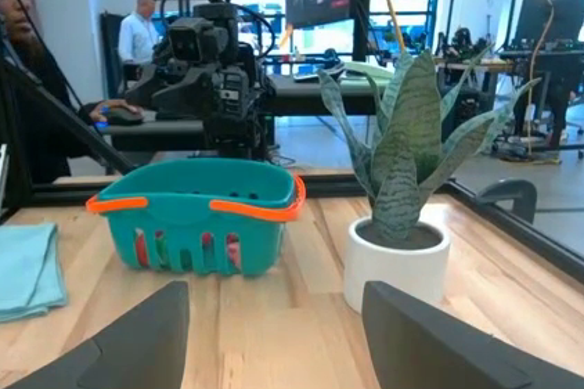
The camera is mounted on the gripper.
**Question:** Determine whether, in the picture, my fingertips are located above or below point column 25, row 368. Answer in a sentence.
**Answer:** In the picture, the fingertips are above point column 25, row 368.

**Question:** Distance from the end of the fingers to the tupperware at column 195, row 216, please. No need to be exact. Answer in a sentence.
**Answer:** It measures 0.36 meters.

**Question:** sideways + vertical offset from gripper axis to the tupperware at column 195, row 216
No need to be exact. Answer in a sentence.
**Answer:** Move the gripper 0.06 meters to the left and 0.11 meters down.

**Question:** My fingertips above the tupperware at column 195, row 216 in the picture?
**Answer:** No.

